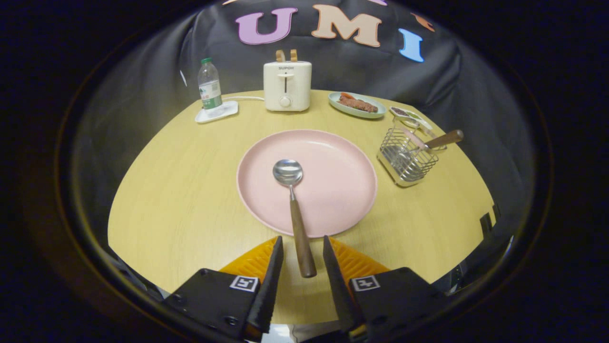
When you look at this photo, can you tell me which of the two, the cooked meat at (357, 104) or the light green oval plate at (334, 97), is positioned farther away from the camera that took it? The light green oval plate, I'd say.
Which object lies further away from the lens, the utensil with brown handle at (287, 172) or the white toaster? My answer is the white toaster.
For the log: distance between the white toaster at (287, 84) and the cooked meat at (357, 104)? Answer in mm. It comes to 219 mm.
